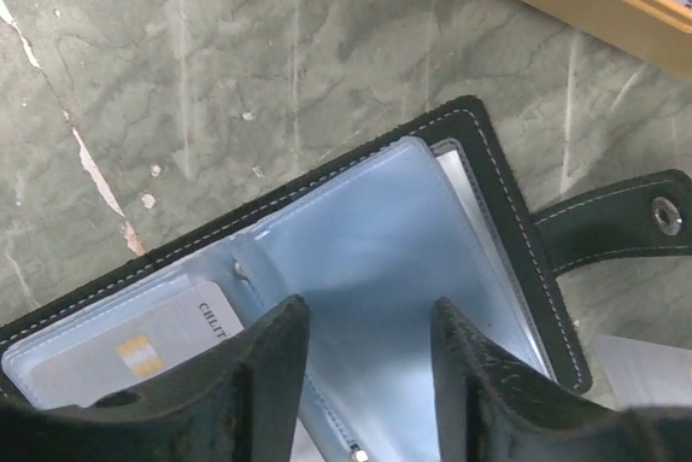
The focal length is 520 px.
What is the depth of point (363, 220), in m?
0.14
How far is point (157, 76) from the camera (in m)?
0.13
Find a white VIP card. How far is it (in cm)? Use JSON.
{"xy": [69, 374], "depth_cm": 14.0}
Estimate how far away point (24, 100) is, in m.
0.13
